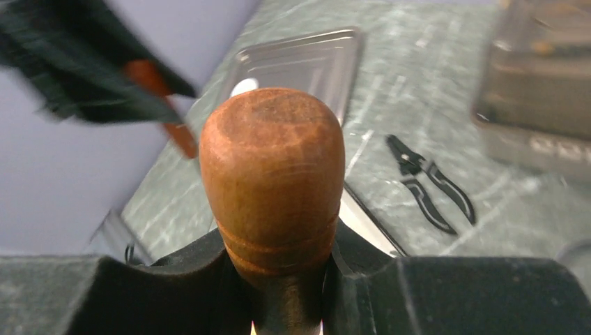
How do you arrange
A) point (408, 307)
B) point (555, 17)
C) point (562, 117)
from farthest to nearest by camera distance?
point (562, 117)
point (555, 17)
point (408, 307)

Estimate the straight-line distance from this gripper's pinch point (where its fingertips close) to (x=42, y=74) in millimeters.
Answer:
201

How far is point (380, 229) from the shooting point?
429 millimetres

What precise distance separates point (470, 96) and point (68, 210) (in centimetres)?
87.5

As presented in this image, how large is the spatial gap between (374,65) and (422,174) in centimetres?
23.5

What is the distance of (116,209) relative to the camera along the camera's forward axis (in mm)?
792

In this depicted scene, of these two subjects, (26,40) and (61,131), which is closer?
(26,40)

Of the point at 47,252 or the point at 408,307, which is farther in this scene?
the point at 47,252

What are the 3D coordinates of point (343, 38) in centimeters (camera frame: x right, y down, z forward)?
(8.8, -26.2, 62.1)

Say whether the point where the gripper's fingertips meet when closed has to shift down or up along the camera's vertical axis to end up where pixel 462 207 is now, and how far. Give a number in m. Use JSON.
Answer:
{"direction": "down", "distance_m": 0.035}

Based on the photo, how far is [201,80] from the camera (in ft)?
2.746

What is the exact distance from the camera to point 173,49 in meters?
0.749

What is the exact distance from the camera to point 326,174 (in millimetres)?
58

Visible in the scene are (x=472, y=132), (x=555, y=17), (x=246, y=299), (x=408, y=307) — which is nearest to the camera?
(x=408, y=307)

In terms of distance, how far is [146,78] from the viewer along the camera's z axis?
23.6 cm

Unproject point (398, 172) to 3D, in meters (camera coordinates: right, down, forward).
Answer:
(0.147, 0.009, 0.458)

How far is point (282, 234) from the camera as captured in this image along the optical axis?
0.061 metres

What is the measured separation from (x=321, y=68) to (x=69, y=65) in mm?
482

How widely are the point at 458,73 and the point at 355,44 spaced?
8.31 inches

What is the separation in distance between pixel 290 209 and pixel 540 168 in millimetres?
419

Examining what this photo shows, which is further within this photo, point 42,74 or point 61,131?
point 61,131

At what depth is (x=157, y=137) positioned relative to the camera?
80.5 centimetres

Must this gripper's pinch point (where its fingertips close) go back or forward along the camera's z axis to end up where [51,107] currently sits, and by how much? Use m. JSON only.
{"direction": "forward", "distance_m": 0.080}

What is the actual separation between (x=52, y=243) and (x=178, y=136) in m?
0.683

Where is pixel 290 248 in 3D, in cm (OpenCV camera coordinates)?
(-0.2, 1.8, 6.5)

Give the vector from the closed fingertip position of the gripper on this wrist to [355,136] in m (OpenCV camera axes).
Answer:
(0.099, -0.069, 0.371)

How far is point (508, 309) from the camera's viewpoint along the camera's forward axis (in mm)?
30
